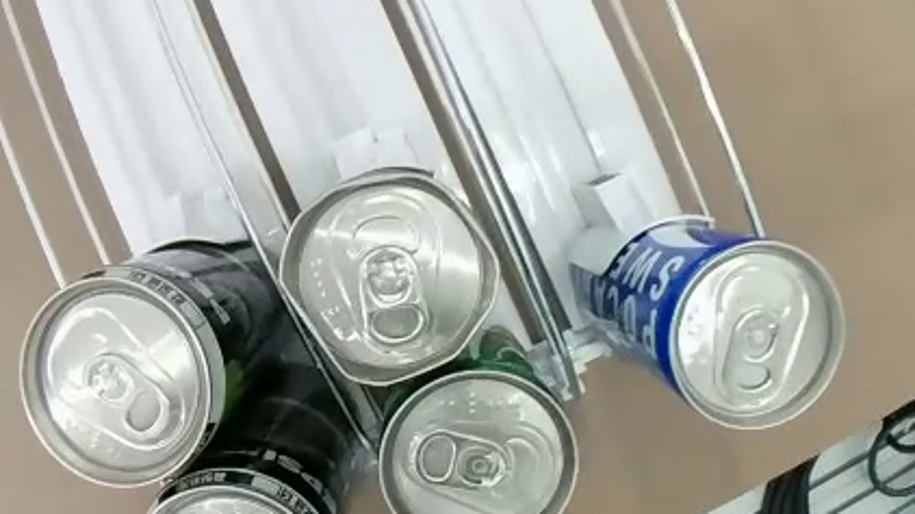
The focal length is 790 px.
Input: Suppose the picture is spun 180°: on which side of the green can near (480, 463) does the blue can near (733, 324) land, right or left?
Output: left
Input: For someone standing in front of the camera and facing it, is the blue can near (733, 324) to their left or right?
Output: left
